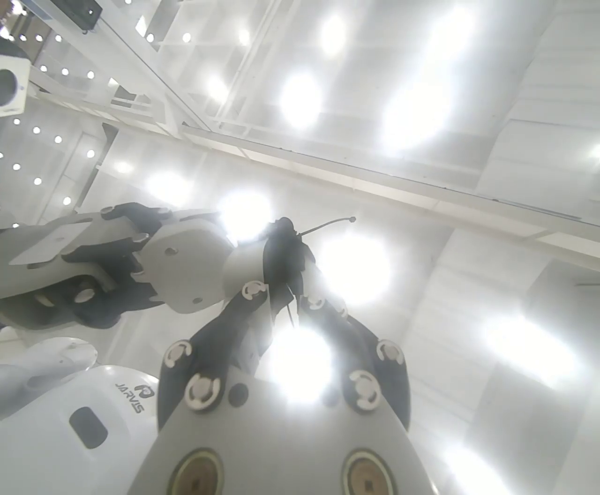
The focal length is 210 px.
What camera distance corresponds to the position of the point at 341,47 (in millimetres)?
2855

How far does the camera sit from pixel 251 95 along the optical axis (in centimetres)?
310.8

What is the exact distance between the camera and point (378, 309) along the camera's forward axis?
2.223 meters

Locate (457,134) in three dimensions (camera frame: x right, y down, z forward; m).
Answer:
(1.808, -1.187, 2.237)

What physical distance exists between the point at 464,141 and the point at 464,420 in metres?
2.588

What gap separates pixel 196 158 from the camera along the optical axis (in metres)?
3.404

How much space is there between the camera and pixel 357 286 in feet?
7.397

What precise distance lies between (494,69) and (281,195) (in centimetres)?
264.0

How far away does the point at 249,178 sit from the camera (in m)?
3.007

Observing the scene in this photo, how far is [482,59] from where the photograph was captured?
7.382 ft

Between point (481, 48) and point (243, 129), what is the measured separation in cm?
286.0

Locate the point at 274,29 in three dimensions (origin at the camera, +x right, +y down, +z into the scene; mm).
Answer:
(-209, -3200, 3094)

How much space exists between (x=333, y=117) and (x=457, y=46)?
4.666ft

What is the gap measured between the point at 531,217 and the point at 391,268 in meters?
1.106

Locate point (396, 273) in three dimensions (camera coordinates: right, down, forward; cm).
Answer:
(117.4, 29.9, 226.7)

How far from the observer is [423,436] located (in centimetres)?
174.2

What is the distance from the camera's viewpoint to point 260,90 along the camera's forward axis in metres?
3.111
